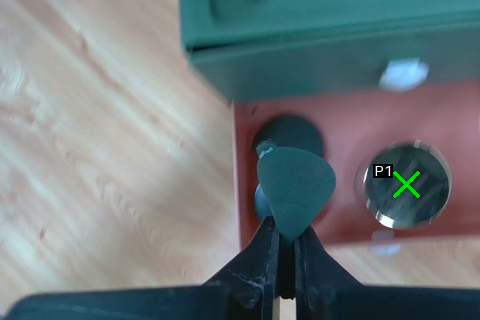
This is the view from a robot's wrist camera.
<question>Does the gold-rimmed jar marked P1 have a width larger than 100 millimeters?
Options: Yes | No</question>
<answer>No</answer>
